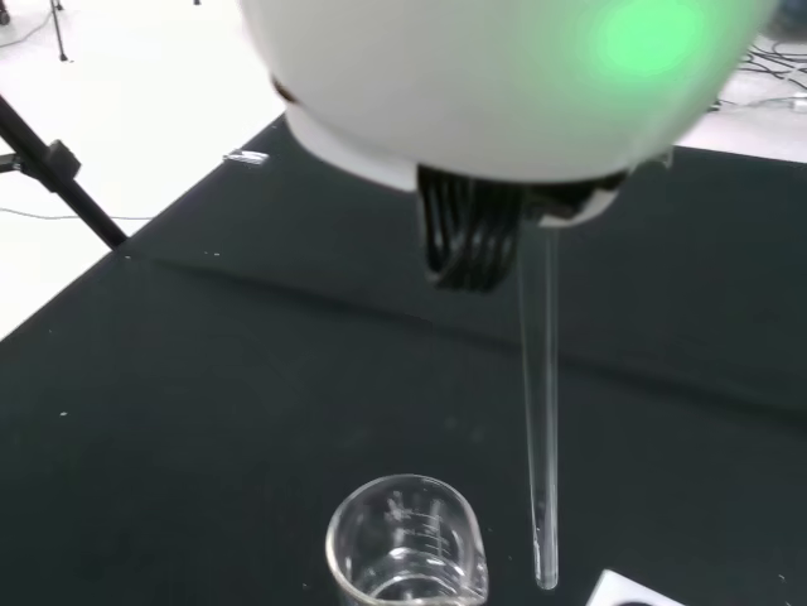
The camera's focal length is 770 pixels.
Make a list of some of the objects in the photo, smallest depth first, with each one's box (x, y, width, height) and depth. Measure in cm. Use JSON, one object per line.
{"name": "glass beaker", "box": [325, 475, 163, 131], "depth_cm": 39.4}
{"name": "black tripod", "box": [0, 95, 127, 154], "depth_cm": 68.0}
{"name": "clear plastic piece", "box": [223, 149, 46, 16], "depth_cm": 82.4}

